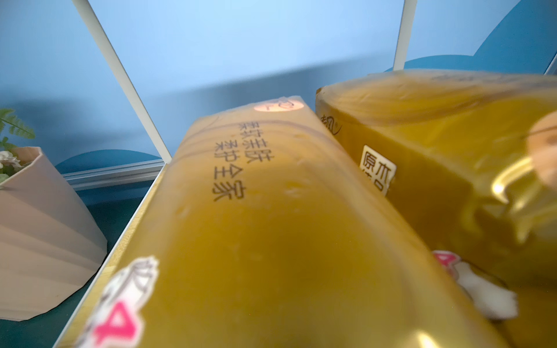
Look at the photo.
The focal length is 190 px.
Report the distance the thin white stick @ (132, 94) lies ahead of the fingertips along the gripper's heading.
0.147 m
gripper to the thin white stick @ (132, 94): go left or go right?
Left
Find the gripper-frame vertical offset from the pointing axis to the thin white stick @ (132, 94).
0.075 m up
